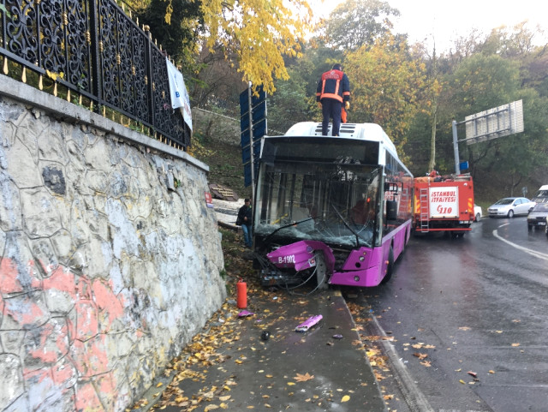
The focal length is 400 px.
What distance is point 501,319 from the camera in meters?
6.85

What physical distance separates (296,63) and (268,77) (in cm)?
3252

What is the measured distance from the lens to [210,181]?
23.2 meters

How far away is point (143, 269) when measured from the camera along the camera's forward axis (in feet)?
15.0

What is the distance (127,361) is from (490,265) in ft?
36.4

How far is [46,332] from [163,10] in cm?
726

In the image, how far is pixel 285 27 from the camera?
28.5ft

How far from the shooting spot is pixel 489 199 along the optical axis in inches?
1662

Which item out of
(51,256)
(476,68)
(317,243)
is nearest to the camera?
(51,256)

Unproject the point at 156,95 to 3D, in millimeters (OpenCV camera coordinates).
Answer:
(-1860, -1745, 6336)

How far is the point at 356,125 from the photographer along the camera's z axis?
32.8 ft

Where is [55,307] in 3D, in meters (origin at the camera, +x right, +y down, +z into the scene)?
(-1.66, 0.77, 3.05)

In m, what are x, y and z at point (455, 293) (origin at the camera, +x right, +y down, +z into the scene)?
(3.97, 1.91, 8.79)

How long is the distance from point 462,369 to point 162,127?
5.49 meters

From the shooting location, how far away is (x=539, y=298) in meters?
7.96

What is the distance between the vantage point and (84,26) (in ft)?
14.0

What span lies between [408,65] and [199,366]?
103 feet

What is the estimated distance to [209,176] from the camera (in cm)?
2359

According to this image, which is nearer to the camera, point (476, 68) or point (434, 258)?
point (434, 258)

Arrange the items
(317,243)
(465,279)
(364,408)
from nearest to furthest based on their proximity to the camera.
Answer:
(364,408) → (317,243) → (465,279)

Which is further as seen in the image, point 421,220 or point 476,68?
point 476,68

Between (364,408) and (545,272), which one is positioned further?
(545,272)

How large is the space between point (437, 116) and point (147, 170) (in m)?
38.6
